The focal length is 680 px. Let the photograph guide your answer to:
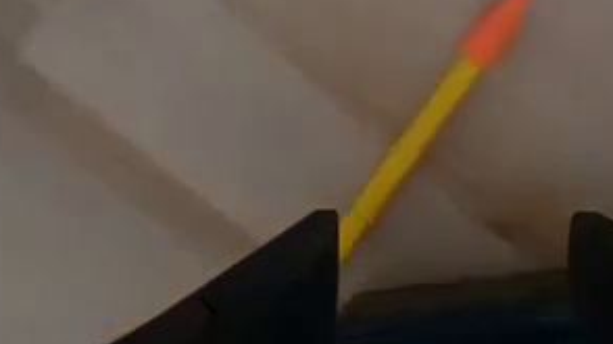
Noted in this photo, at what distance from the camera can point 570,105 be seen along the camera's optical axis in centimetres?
18.9

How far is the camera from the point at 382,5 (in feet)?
0.616

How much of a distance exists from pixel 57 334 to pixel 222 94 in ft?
0.282

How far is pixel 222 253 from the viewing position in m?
0.205

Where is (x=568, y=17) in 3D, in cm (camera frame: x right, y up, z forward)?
(7.6, 4.5, 18.4)

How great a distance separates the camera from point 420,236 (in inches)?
7.84

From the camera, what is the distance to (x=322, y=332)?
9.3cm

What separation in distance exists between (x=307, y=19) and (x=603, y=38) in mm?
86

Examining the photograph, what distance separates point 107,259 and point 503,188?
11.7cm

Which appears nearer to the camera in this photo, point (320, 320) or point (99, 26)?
point (320, 320)

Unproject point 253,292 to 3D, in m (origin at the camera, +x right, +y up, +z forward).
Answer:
(-0.005, -0.013, 0.077)

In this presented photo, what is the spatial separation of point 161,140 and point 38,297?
0.193ft

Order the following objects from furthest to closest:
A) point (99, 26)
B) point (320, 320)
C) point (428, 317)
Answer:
point (99, 26), point (428, 317), point (320, 320)

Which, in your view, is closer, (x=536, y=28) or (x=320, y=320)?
(x=320, y=320)

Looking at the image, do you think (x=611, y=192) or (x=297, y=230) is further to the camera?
(x=611, y=192)

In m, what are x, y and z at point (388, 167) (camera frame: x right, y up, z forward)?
(0.024, 0.001, 0.190)

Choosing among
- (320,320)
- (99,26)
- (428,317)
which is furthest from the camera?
(99,26)

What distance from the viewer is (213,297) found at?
0.253ft

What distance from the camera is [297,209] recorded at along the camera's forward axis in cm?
20.1

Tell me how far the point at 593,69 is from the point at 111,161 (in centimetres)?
14.1

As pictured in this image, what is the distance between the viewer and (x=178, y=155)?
0.200m

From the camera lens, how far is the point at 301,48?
19.2 centimetres

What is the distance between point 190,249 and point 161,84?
0.048m
